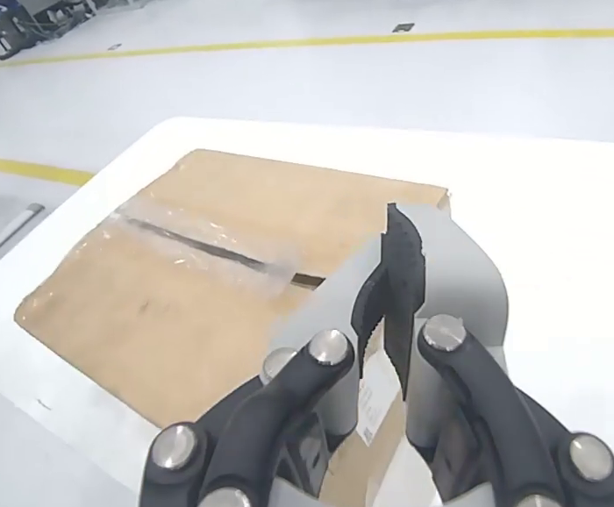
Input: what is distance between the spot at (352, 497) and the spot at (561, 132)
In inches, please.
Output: Roughly 62 inches.
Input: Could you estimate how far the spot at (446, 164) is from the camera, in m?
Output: Roughly 0.58 metres.
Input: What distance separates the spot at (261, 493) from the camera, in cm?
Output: Roughly 6 centimetres.
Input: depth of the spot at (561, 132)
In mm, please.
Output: Roughly 1424 millimetres.
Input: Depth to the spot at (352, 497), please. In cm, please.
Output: Roughly 33 centimetres.
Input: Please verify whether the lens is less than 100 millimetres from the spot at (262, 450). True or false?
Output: True.
